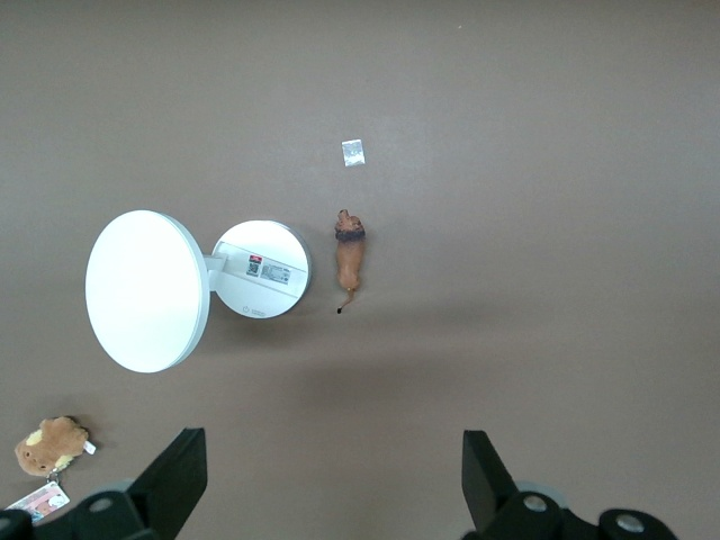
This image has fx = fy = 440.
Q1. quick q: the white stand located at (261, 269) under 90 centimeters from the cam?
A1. Yes.

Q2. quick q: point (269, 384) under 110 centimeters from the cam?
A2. Yes.

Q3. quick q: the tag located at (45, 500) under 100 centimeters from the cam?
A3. Yes.

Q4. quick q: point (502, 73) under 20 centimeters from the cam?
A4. No.

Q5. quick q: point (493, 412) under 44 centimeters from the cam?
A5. No.

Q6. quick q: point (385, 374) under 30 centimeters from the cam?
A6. No.

